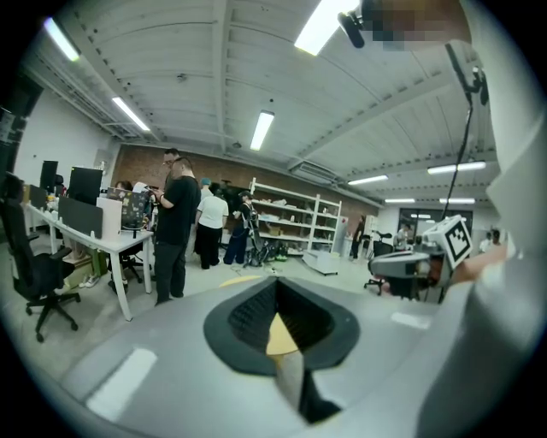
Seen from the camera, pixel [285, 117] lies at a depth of 2.01 m.
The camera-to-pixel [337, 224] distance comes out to 4.19 m.
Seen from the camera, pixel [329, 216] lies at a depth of 4.10 m.
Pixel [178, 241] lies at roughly 1.00 m from the camera.
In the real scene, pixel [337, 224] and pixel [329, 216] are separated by 0.44 m, point to point.
